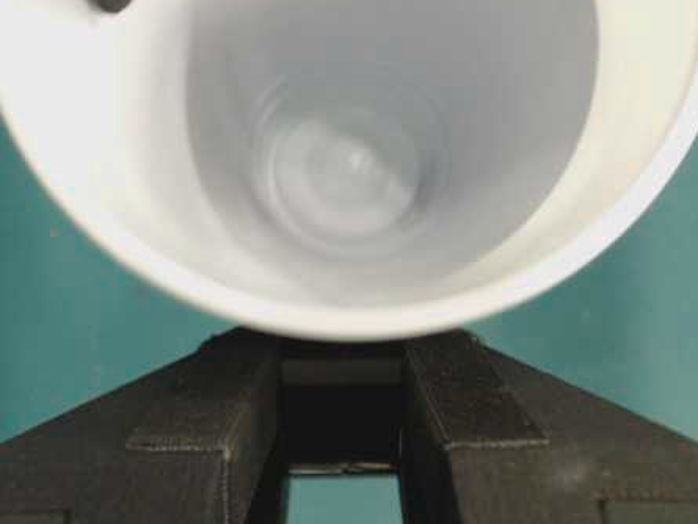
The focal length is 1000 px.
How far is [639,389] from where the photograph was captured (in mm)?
247

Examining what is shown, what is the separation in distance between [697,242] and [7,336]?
0.176 m

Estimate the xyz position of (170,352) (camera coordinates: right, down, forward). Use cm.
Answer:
(-4.6, 2.3, 25.5)

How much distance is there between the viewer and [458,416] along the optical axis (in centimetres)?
9.7

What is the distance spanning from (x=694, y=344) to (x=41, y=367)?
165 mm

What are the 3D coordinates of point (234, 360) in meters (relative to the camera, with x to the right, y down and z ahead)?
(-0.013, 0.011, 0.116)

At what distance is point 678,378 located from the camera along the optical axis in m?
0.246

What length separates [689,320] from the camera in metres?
0.246

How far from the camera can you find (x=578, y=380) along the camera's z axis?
24.8cm

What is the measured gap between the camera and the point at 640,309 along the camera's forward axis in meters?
0.247

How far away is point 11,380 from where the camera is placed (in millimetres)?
258

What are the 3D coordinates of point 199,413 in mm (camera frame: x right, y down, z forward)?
(-15, 15, 100)

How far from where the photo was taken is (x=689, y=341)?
246mm

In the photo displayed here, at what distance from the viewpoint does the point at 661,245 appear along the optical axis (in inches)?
9.69

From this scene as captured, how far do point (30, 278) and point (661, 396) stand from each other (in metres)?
0.163
